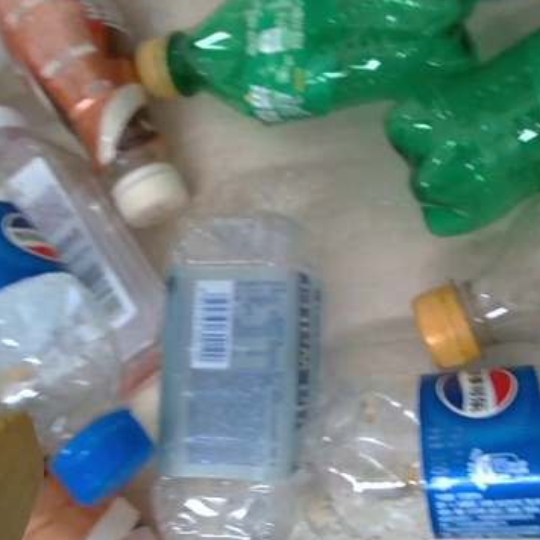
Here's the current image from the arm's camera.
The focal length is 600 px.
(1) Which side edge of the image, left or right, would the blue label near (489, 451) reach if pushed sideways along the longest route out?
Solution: Left
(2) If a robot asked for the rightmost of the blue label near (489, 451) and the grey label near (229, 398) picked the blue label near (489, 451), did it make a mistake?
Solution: No
